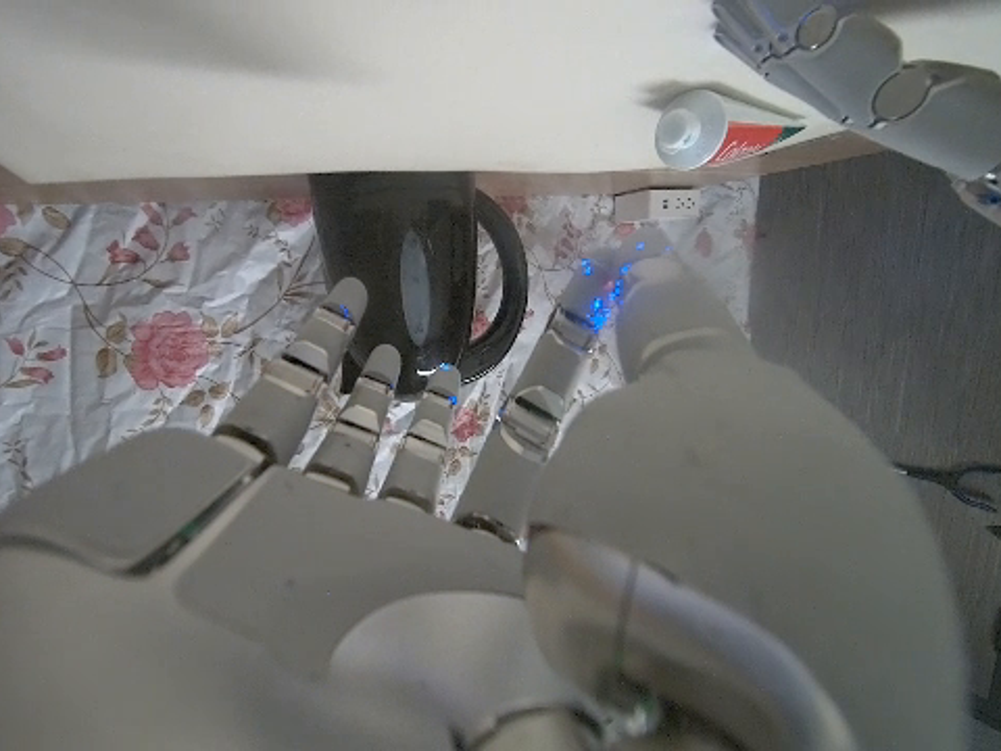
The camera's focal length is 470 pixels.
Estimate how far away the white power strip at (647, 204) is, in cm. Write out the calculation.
Actual span: about 15.2 cm
Edges: (615, 207), (700, 201)
Span in the image = sqrt((700 - 615)^2 + (207 - 201)^2) = 85 px
Distance from the camera = focal length * actual span / span in the image = 470 * 15.2 / 85 = 84.0 cm
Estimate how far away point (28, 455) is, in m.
0.49
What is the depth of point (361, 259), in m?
0.41
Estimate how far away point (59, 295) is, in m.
0.48
